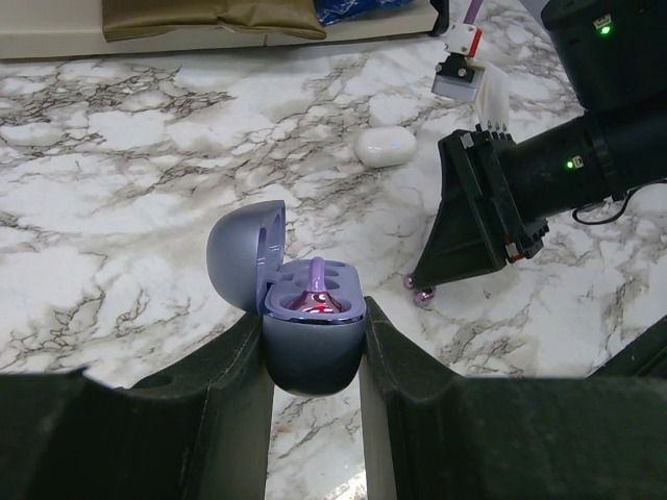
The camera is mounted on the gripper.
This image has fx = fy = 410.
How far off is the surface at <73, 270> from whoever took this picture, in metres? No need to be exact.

0.27 m

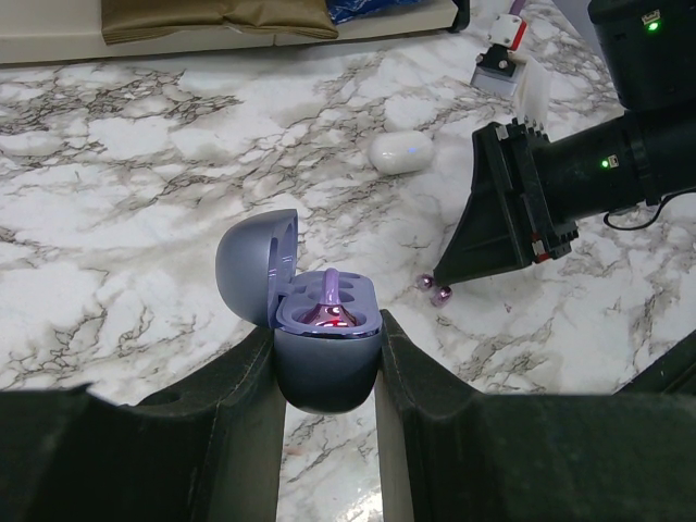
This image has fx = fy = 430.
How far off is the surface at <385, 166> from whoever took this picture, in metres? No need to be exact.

0.39 m

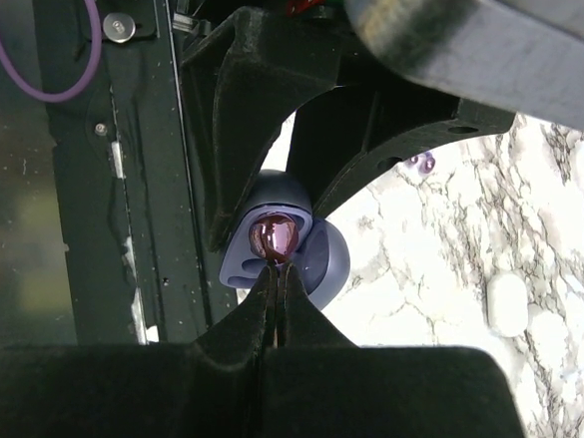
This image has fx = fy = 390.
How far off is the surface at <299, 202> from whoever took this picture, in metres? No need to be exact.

0.14 m

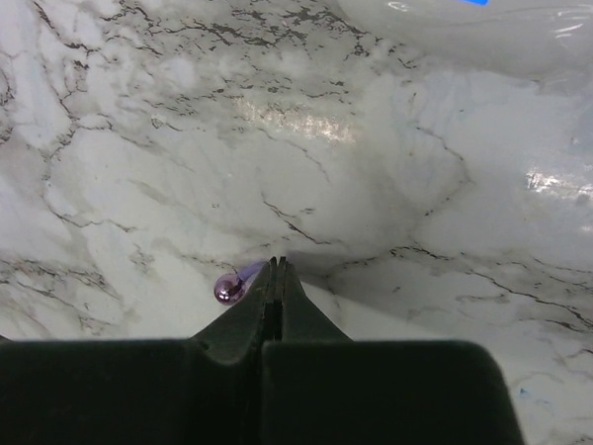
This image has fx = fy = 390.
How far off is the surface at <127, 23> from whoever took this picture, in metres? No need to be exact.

0.13 m

